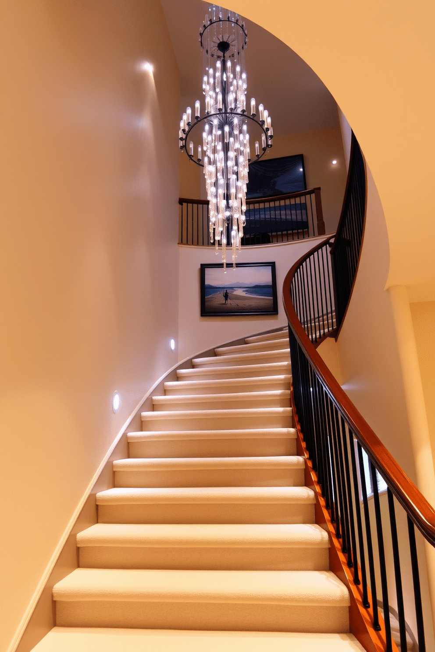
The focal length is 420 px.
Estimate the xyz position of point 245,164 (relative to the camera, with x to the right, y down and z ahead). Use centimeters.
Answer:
(33, -189, 489)

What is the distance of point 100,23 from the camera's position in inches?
140

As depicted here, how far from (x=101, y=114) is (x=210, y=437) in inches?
112

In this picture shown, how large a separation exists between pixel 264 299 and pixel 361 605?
17.4 ft

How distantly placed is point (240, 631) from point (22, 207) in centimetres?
250

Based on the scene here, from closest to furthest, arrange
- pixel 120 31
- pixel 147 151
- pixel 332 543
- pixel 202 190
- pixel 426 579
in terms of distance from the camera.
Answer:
1. pixel 332 543
2. pixel 426 579
3. pixel 120 31
4. pixel 147 151
5. pixel 202 190

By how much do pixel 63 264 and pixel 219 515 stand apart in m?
1.95

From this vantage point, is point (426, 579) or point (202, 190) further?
point (202, 190)

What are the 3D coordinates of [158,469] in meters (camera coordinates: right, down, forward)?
(-0.45, 1.11, 3.22)

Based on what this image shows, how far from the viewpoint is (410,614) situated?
3.72 meters

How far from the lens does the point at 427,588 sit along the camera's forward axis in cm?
286

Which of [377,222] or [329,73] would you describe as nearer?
[329,73]

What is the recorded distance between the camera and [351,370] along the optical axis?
4.66 metres

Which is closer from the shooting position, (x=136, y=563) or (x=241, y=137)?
(x=136, y=563)

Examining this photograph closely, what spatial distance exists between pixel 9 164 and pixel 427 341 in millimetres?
3463

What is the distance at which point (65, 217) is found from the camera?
9.15 ft

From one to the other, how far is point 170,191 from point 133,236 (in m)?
2.01

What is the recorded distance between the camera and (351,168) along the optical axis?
420 cm

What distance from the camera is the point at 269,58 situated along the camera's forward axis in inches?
299

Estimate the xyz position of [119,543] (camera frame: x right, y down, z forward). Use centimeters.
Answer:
(-60, 133, 257)

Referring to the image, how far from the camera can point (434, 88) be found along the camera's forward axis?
6.48ft

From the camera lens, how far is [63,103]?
282 centimetres

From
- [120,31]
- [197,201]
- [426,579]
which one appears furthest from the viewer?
[197,201]
